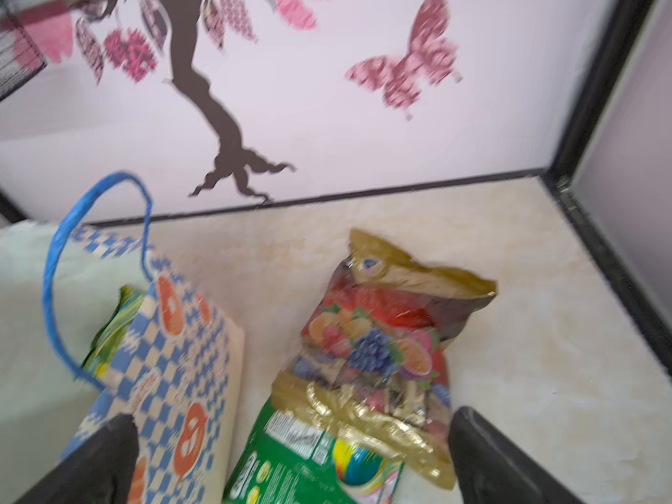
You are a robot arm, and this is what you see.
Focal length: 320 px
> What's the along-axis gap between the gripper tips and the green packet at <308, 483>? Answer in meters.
0.135 m
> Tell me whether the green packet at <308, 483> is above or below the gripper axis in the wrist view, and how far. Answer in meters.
Down by 0.267 m
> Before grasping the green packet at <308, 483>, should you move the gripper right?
Yep
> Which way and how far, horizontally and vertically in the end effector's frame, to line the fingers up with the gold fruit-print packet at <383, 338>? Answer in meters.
Right by 0.100 m and down by 0.165 m
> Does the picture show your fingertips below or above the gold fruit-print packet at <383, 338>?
Below
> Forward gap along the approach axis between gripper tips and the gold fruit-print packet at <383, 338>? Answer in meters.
0.225 m
